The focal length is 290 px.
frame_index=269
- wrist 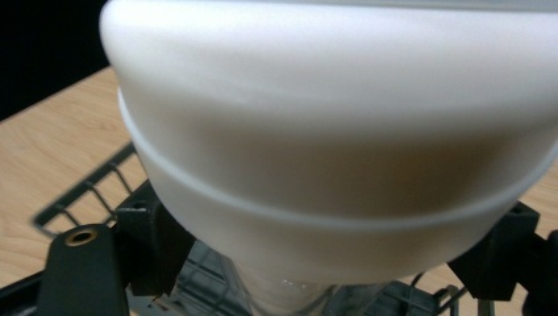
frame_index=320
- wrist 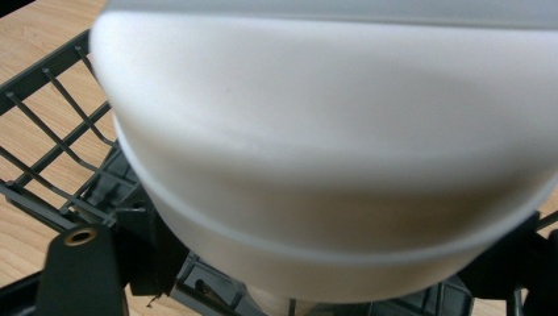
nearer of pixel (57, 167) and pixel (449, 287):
pixel (449, 287)
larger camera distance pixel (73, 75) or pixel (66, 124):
pixel (73, 75)
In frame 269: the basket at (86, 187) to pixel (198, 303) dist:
11.0 cm
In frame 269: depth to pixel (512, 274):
7.3 cm
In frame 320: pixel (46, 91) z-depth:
28.5 cm
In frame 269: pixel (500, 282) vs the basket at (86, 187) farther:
the basket at (86, 187)
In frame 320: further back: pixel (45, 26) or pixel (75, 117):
pixel (45, 26)
